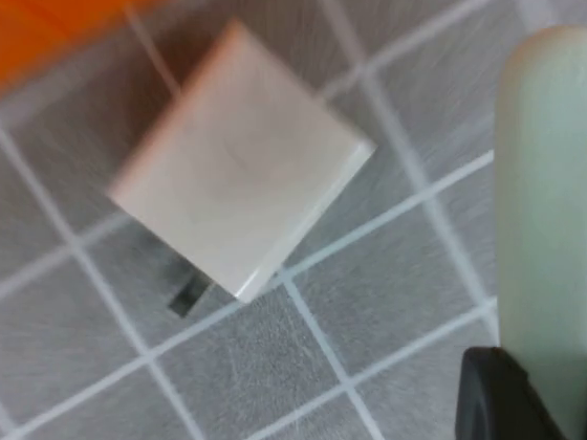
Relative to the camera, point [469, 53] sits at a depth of 8.8 inches.
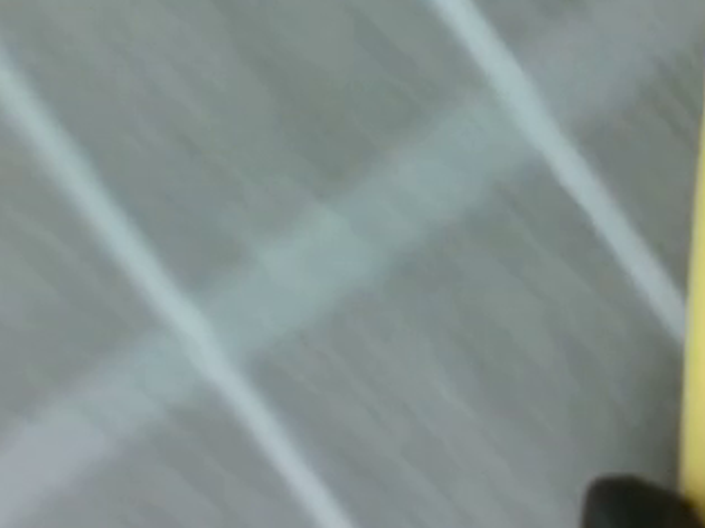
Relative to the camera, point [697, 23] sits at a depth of 4.6 inches.
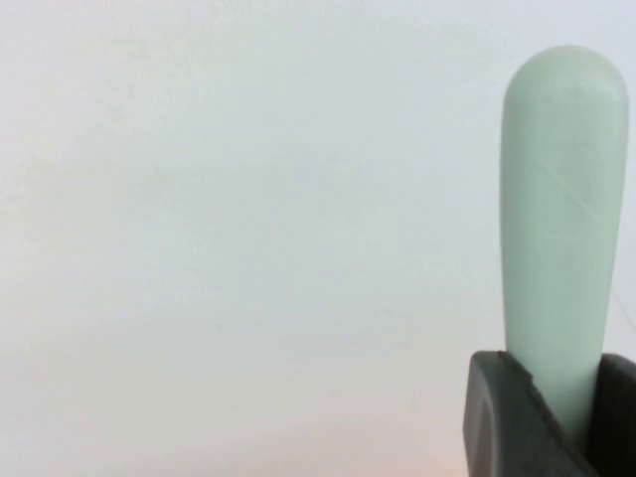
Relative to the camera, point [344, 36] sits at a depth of 10.4 inches.
